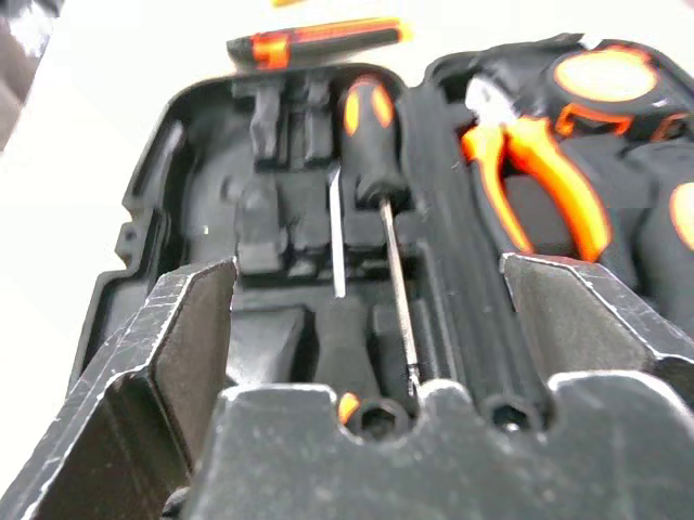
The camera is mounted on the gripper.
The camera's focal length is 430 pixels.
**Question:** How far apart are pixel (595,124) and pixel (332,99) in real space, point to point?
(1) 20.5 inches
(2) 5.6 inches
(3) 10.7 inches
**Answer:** (2)

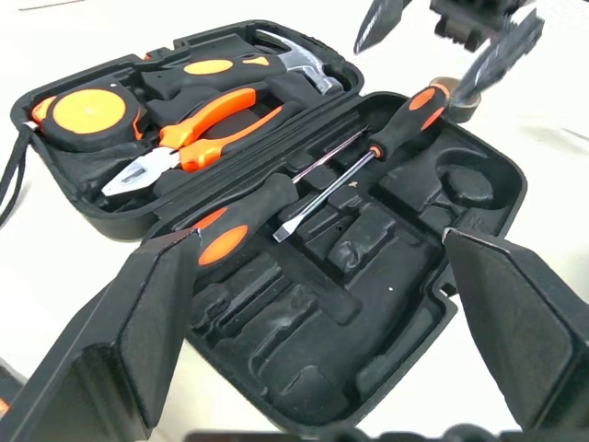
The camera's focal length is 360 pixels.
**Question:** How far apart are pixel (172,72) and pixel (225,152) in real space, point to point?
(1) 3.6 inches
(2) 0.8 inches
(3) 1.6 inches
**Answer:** (1)

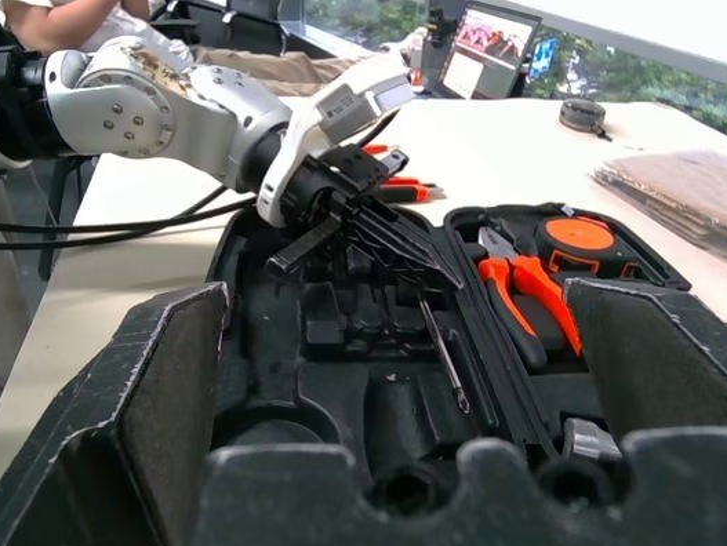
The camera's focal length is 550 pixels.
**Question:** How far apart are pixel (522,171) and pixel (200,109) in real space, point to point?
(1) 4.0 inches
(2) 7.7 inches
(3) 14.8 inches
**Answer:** (3)

